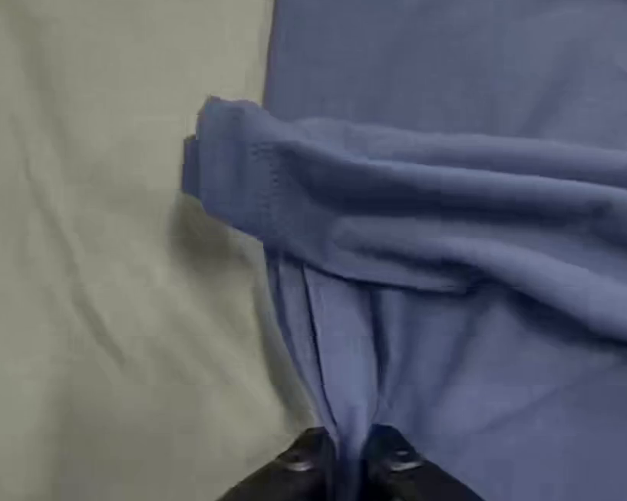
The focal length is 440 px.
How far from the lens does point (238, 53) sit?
16.8cm

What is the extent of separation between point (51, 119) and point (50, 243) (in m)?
0.06

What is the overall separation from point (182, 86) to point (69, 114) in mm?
48

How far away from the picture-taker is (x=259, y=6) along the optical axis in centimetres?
18.1

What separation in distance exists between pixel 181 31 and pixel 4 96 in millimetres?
87

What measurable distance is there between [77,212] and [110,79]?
6.3 cm

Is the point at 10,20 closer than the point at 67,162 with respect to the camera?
No

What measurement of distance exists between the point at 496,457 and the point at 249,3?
0.22m

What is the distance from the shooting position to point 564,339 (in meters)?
0.15

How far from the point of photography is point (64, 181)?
0.14 metres

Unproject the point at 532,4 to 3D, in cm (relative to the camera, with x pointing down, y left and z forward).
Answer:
(-12.1, -10.6, 17.4)

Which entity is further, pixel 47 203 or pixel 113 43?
pixel 113 43

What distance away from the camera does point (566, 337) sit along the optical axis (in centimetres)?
14.6

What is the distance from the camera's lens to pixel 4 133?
0.15 meters

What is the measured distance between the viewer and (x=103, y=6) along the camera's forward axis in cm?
18.2

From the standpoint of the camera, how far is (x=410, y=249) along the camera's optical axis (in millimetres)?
141

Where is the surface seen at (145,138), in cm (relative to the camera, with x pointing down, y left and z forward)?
(-4.0, 6.2, 14.9)

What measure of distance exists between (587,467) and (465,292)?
8.7 centimetres

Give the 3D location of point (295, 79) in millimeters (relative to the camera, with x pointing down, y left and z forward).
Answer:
(-64, 7, 156)

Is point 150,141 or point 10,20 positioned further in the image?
point 10,20

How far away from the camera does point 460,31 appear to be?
0.555 feet
